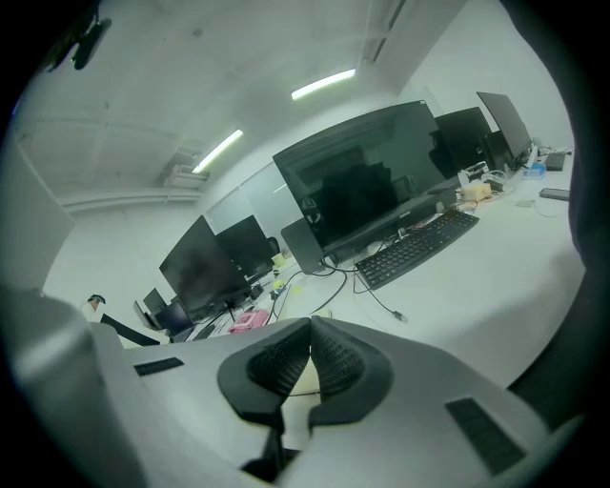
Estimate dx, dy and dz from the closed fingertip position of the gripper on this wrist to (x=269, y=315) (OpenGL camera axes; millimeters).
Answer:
(-139, -212, -408)

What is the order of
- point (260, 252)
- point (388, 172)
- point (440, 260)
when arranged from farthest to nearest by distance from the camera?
point (260, 252)
point (388, 172)
point (440, 260)

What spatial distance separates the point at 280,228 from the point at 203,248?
2799 mm

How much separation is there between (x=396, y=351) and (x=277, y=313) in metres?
0.519

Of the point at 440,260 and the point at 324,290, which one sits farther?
the point at 324,290

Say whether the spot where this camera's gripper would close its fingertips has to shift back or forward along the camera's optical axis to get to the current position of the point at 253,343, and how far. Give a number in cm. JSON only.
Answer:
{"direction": "back", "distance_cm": 4.2}

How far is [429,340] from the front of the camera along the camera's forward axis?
16.7 centimetres

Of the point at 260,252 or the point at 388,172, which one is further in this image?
the point at 260,252

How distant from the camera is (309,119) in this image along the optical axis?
2.663 meters

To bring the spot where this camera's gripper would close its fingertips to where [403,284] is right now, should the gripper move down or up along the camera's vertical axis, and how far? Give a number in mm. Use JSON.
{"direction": "down", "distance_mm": 44}

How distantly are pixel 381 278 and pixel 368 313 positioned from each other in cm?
10.6

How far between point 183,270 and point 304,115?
3.717 meters

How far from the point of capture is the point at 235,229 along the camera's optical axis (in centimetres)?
104.7

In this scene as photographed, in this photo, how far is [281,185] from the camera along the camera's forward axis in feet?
10.165

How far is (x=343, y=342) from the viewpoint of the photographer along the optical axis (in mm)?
69

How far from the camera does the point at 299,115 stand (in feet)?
8.717

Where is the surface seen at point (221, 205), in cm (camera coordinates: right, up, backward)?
(-220.7, 103.1, -335.3)

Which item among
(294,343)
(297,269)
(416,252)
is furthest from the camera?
(297,269)

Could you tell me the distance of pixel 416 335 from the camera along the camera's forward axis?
0.190 m

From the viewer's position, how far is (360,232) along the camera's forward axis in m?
0.462

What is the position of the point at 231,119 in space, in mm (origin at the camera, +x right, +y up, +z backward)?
(-1700, 2804, -2412)

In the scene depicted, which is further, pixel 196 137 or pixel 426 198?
pixel 196 137

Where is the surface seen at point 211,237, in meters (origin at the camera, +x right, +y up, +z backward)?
(-0.394, 0.031, -0.531)

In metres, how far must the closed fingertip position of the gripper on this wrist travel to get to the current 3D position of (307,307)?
0.377

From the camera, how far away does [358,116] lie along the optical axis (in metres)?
0.369

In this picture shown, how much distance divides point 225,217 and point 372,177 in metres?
3.822

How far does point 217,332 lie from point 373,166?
3.096 ft
